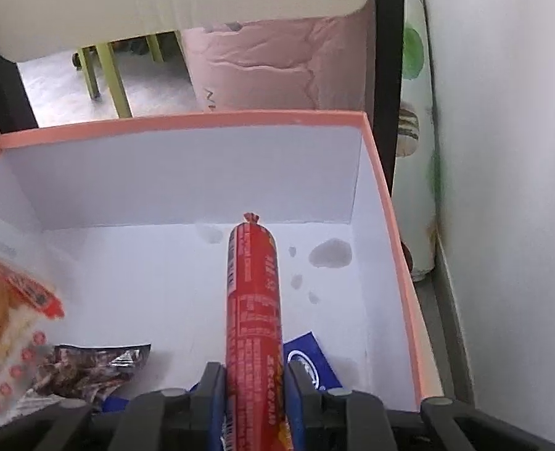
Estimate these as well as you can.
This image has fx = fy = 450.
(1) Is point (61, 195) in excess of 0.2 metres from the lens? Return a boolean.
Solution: true
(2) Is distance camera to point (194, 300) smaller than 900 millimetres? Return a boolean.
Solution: true
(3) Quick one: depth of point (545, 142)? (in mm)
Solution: roughly 453 millimetres
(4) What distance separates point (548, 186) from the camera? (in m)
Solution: roughly 0.456 metres
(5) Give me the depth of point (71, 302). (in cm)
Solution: roughly 34.4 centimetres
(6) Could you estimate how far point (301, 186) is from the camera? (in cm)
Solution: roughly 35.9 centimetres
